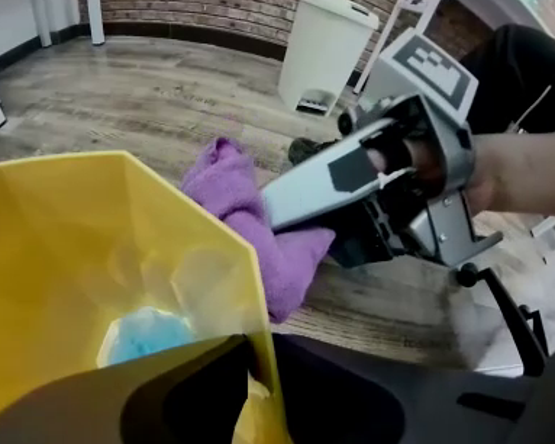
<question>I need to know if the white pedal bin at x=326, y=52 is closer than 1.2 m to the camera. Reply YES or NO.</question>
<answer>YES.</answer>
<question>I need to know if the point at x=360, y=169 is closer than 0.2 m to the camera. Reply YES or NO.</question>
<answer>YES.</answer>
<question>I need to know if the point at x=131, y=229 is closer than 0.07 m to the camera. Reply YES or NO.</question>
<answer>NO.</answer>
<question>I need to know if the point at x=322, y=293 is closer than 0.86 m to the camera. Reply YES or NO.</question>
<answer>YES.</answer>
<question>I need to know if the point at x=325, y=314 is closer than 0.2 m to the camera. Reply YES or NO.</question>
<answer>NO.</answer>
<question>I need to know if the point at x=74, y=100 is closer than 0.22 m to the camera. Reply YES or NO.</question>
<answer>NO.</answer>
